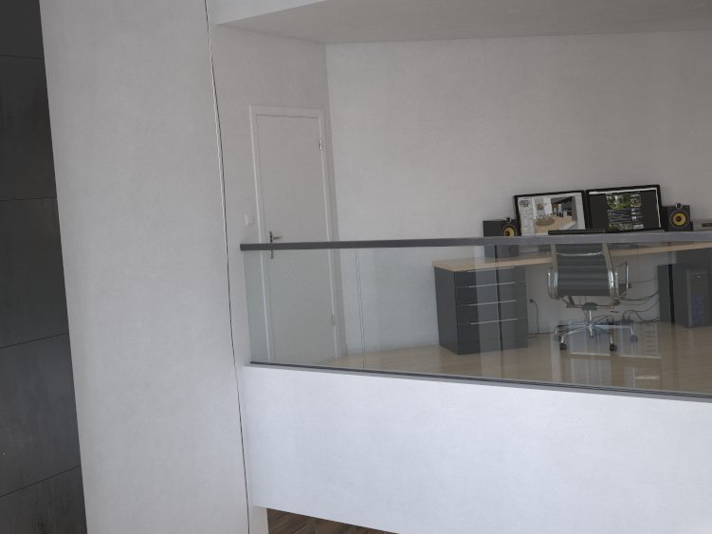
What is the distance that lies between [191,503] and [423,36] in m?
4.19

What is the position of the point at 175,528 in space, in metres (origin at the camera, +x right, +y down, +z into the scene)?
(-1.20, 1.75, 5.67)

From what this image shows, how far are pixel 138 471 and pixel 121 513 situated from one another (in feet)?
0.88

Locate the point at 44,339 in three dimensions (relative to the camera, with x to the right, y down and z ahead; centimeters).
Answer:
(-164, 38, 441)

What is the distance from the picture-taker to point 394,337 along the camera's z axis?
221 inches

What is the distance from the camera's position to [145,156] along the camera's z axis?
17.8ft

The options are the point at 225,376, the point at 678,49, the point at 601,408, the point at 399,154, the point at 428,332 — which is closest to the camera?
the point at 601,408

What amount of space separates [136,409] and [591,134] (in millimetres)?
4795

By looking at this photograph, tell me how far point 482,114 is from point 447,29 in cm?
93

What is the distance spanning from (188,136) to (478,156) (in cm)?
287

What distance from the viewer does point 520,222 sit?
7482mm

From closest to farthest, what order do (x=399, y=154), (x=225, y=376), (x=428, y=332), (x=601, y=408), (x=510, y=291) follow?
(x=601, y=408) < (x=510, y=291) < (x=428, y=332) < (x=225, y=376) < (x=399, y=154)

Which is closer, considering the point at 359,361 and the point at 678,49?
the point at 359,361

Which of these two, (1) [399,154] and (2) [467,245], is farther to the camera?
(1) [399,154]

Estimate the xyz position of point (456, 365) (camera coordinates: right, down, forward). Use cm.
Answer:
(64, 63, 540)

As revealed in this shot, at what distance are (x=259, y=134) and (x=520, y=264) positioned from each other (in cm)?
240

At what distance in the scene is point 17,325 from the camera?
168 inches

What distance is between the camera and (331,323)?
588 cm

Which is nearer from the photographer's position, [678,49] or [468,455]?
[468,455]

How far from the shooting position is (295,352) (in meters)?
6.09

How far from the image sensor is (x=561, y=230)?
6.86 meters

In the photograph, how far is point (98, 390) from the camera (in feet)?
16.8

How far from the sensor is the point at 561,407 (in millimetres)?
4941
